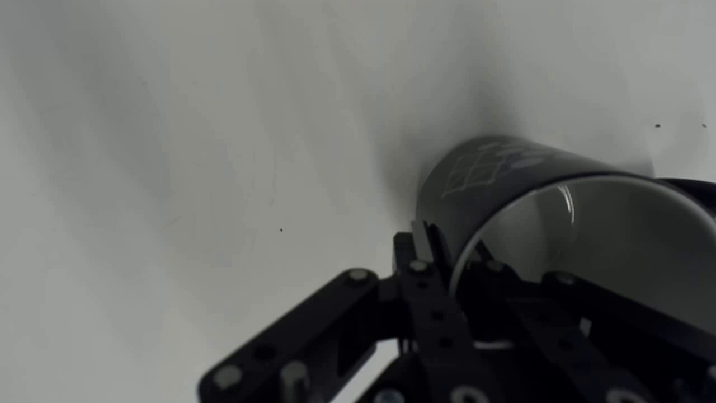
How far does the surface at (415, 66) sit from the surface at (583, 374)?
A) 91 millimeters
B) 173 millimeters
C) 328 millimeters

B

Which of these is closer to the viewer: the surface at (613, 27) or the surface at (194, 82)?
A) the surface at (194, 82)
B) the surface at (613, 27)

B

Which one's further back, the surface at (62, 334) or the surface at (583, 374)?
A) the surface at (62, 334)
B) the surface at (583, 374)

A

